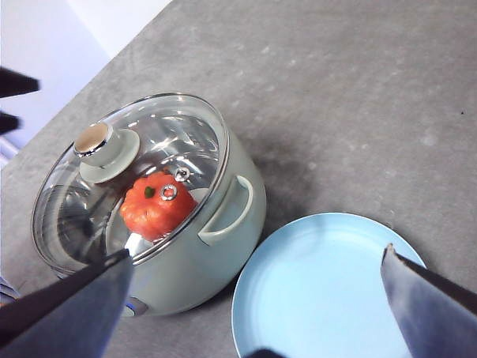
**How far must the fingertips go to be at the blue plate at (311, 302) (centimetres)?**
26.5 cm

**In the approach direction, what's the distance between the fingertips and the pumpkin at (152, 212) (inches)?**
9.5 in

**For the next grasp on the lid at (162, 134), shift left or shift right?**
left

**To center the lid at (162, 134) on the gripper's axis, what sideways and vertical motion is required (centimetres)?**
12.6 cm left / 3.1 cm down

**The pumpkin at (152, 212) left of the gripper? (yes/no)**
yes

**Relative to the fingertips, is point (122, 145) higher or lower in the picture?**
higher

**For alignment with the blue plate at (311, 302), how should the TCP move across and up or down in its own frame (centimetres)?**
5.6 cm right / 17.5 cm down

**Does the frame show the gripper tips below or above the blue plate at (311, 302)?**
above

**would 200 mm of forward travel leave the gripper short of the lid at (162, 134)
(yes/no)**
yes

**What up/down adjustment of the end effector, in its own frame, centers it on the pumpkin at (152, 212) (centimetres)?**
9.4 cm down

